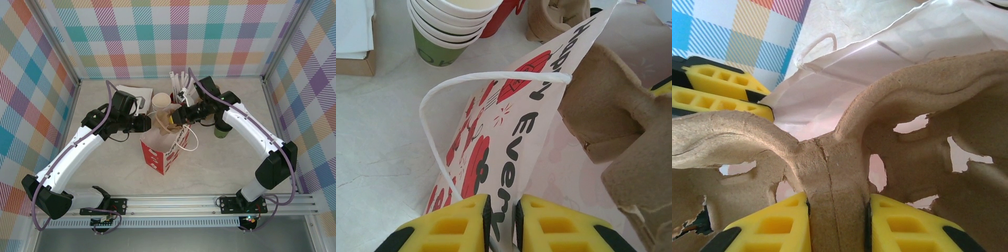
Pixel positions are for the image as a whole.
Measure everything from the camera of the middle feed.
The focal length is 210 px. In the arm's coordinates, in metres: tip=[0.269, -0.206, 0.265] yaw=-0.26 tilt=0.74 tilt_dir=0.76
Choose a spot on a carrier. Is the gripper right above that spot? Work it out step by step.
Carrier: at (609, 115)
Spot straight below the gripper: (501, 204)
Gap right in the image ≈ 0.069 m
Gap up in the image ≈ 0.046 m
Image right, in the arm's axes = (cos(yaw), sin(yaw)) = (cos(-0.26), sin(-0.26)) = (0.966, -0.257)
Image up, in the arm's axes = (-sin(yaw), cos(yaw)) = (0.257, 0.966)
Move = gap right × image right + gap up × image up = 0.069 × (0.966, -0.257) + 0.046 × (0.257, 0.966) = (0.078, 0.027) m
Goal = tip + move = (0.269, -0.206) + (0.078, 0.027) = (0.347, -0.179) m
Length of the move = √(0.078² + 0.027²) = 0.083 m
Lined up (within 0.02 m)? 0.083 ≥ 0.02, so no
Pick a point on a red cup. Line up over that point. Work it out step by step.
Red cup: at (503, 16)
Spot straight below the gripper: (501, 204)
Gap right in the image ≈ 0.087 m
Gap up in the image ≈ 0.247 m
Image right, in the arm's axes = (cos(yaw), sin(yaw)) = (cos(-0.26), sin(-0.26)) = (0.966, -0.257)
Image up, in the arm's axes = (-sin(yaw), cos(yaw)) = (0.257, 0.966)
Move = gap right × image right + gap up × image up = 0.087 × (0.966, -0.257) + 0.247 × (0.257, 0.966) = (0.148, 0.216) m
Goal = tip + move = (0.269, -0.206) + (0.148, 0.216) = (0.417, 0.010) m
Length of the move = √(0.148² + 0.216²) = 0.262 m
Lined up before the move (within 0.02 m)? 0.262 ≥ 0.02, so no
